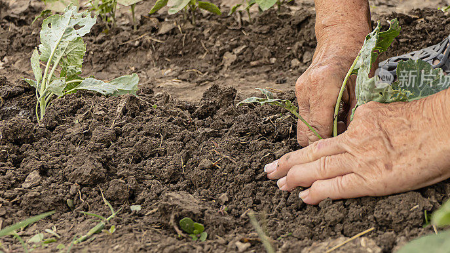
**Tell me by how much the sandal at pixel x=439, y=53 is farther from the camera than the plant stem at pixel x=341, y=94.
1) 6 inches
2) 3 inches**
1)

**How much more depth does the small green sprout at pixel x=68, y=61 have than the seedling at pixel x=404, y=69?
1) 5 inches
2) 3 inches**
1)

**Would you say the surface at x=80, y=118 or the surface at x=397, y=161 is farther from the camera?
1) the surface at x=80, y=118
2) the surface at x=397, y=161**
1)

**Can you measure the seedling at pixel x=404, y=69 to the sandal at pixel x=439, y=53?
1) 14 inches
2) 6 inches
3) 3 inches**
2)

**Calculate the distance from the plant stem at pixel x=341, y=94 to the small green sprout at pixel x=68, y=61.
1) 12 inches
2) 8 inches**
1)

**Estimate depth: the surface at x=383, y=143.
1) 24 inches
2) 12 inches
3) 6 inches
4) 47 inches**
1)

